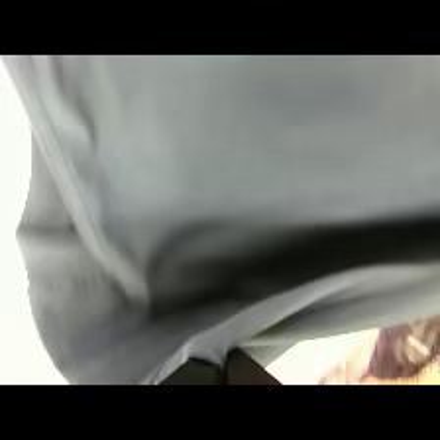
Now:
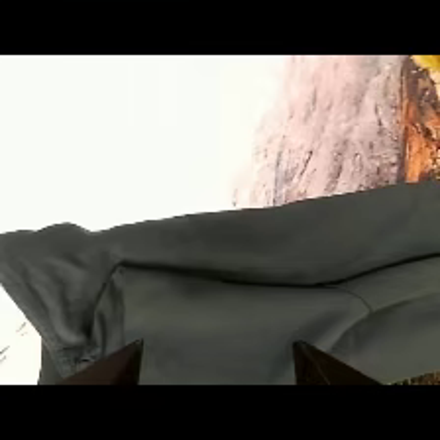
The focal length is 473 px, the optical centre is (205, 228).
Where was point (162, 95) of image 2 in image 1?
out of view
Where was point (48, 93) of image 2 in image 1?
out of view
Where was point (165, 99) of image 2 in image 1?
out of view
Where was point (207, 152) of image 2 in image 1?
out of view
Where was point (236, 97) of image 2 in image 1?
out of view
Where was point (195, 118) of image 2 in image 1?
out of view
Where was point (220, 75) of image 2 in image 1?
out of view
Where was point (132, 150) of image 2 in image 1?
out of view
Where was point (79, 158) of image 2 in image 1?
out of view
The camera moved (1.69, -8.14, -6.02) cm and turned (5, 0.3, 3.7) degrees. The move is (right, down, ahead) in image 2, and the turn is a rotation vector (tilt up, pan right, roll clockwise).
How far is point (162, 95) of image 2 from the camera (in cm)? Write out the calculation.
Same point in image 1: out of view, so can't triangulate
Estimated depth: about 31.2 cm
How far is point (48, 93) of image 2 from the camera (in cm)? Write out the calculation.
Same point in image 1: out of view, so can't triangulate
Estimated depth: about 29.0 cm
